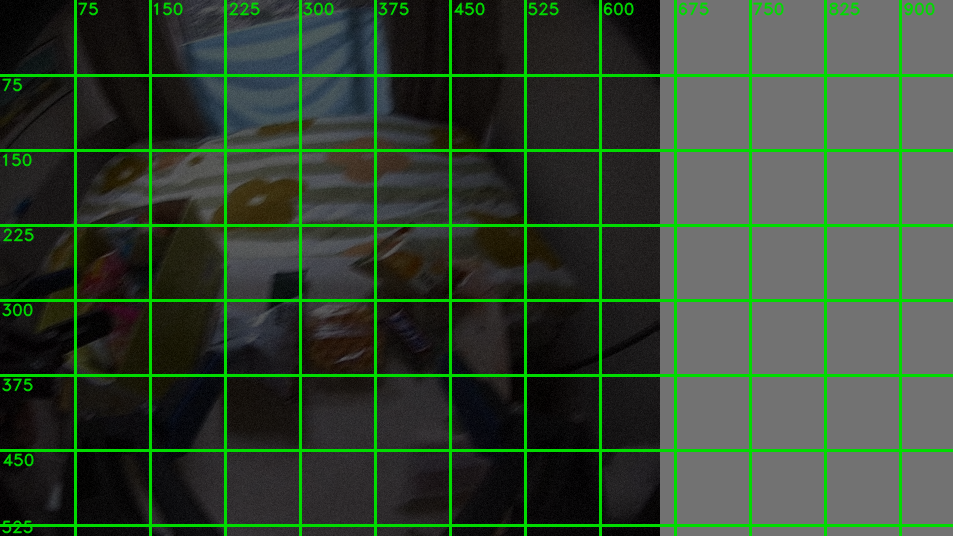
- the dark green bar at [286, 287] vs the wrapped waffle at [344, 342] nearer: wrapped waffle
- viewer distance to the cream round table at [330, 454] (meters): 0.22
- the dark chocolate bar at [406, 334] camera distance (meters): 0.26
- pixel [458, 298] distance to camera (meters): 0.30
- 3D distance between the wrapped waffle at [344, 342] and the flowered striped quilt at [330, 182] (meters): 0.61
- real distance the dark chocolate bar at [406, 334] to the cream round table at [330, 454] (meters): 0.15
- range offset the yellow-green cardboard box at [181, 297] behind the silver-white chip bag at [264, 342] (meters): 0.03
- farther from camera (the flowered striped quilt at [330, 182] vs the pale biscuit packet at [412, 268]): flowered striped quilt
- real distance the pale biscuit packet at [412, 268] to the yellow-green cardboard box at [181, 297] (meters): 0.27
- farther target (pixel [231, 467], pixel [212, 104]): pixel [212, 104]
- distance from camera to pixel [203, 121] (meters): 1.16
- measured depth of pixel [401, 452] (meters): 0.22
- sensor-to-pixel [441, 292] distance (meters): 0.27
